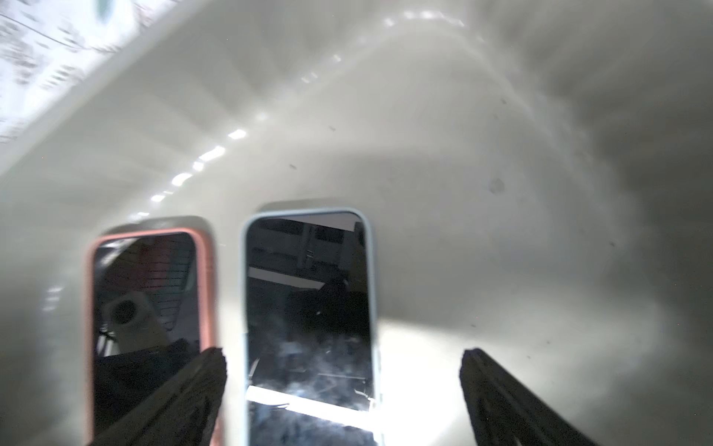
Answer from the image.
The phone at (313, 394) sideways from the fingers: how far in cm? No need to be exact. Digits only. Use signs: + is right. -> -2
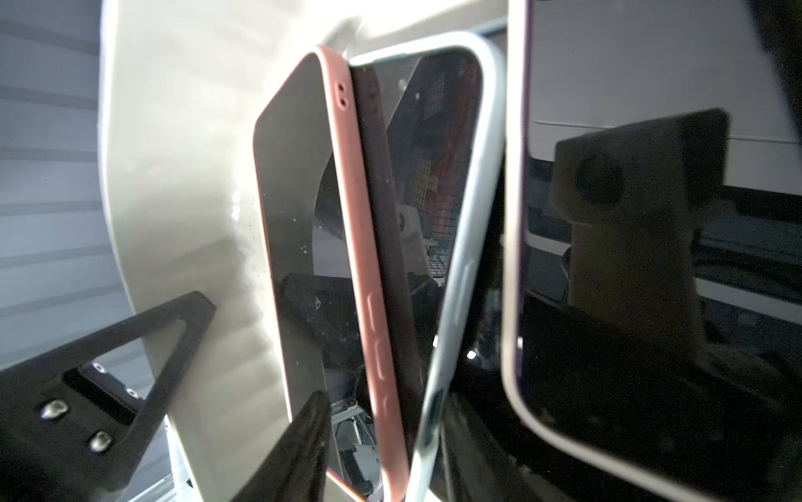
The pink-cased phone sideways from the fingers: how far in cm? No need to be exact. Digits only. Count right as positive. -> -1
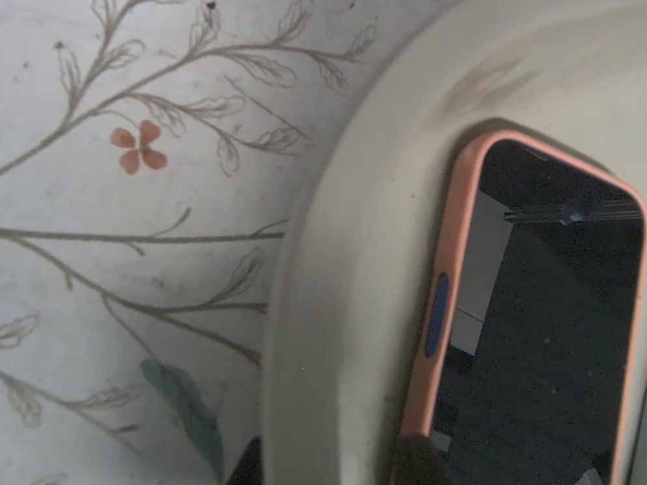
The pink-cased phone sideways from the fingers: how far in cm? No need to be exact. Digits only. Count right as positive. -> +4
